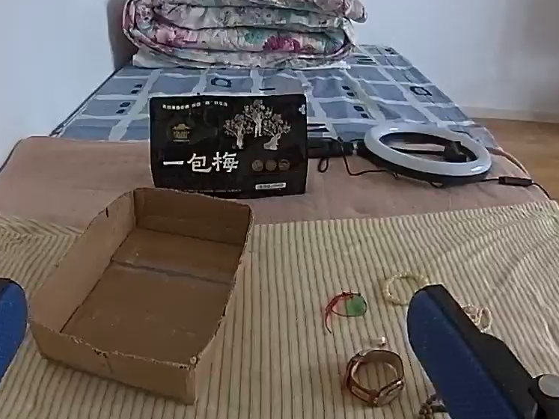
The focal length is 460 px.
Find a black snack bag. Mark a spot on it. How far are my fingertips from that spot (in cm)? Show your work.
Where the fingertips would meet: at (211, 274), depth ≈ 13.1 cm
Black snack bag: at (238, 146), depth ≈ 68.9 cm
Forward = object depth - fingertip depth = 68.9 - 13.1 = 55.8 cm
Right of the fingertips ≈ 3.9 cm
Down from the fingertips ≈ -4.6 cm
Total distance = sqrt(forward^2 + right^2 + down^2) = sqrt(55.8^2 + 3.9^2 + (-4.6)^2) = 56.1 cm
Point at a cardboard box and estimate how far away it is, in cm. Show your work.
Position in the image: (129, 308)
Edges: (65, 255), (226, 307)
Size in the image = sqrt((226 - 65)^2 + (307 - 255)^2) = 169 px
Actual size ≈ 18.2 cm
Distance from the camera = focal length * actual size / size in the image = 460 * 18.2 / 169 = 49.5 cm
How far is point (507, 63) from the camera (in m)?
1.791
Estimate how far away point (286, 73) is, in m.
1.369
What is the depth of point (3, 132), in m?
0.786
